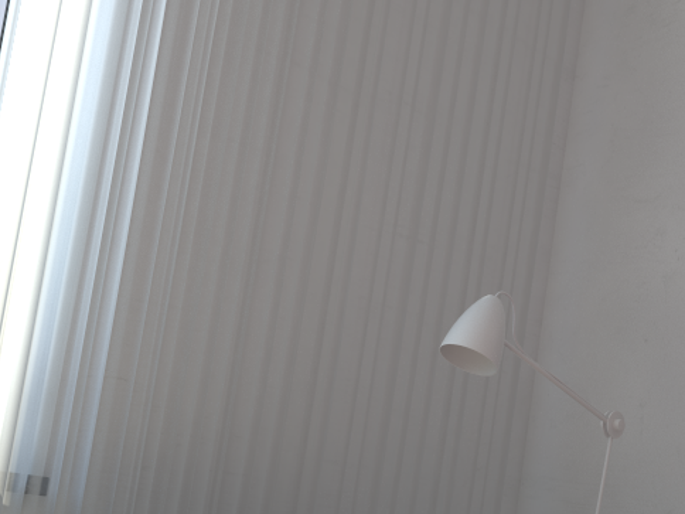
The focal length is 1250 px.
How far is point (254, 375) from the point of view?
2328 mm

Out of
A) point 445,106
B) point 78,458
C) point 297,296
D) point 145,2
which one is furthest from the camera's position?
point 445,106

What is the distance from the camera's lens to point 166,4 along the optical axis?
2.27 meters

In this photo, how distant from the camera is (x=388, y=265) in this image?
8.33 feet

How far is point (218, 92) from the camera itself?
2.30 meters

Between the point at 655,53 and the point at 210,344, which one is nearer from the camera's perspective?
the point at 210,344

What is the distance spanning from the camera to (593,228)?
9.61ft

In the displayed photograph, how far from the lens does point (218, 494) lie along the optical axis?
226 centimetres

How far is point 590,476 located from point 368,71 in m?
1.01

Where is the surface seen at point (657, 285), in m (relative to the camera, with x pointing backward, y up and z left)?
(-2.75, -0.06, -0.70)

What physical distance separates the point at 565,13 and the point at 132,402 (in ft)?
4.67

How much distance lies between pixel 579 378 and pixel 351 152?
80cm

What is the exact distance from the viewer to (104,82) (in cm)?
218

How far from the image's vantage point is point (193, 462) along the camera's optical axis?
221 centimetres

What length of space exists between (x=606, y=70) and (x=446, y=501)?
1.13 metres

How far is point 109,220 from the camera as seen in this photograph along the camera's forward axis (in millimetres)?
2158

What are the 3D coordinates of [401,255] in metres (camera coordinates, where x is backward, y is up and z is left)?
(-2.58, 0.00, -0.12)

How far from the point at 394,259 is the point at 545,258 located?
1.84 ft

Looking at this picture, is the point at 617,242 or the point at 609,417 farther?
the point at 617,242

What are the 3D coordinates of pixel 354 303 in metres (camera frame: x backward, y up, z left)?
(-2.50, -0.09, -0.02)

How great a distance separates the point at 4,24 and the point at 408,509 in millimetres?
1203

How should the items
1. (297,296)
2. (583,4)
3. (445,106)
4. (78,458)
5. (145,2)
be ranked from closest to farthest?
1. (78,458)
2. (145,2)
3. (297,296)
4. (445,106)
5. (583,4)

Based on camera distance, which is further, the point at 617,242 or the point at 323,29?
the point at 617,242
